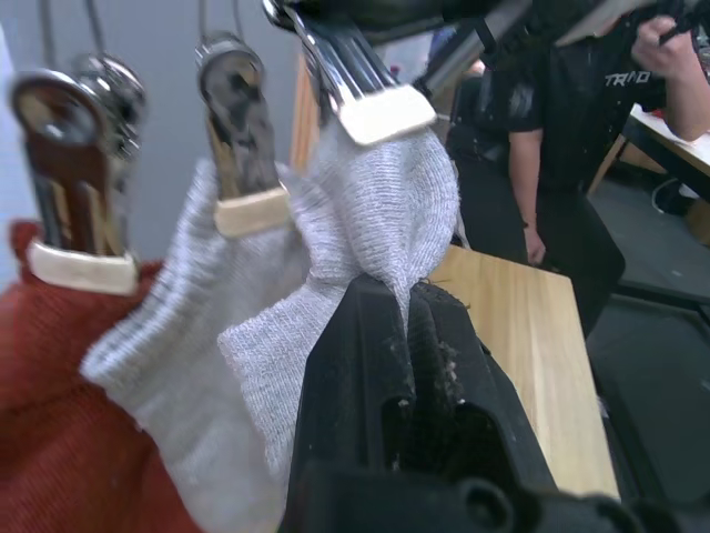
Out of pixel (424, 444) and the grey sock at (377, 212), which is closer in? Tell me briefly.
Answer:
Closer: pixel (424, 444)
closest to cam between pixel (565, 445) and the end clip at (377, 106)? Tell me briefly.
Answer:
Looks like the end clip at (377, 106).
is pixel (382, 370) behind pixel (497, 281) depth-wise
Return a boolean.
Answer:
false
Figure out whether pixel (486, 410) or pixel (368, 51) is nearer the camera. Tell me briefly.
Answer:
Pixel (486, 410), it seems.
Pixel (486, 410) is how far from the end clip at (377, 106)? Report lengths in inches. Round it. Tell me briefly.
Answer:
About 3 inches apart.
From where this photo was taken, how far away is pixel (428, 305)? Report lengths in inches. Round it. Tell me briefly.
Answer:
Maybe 3 inches.
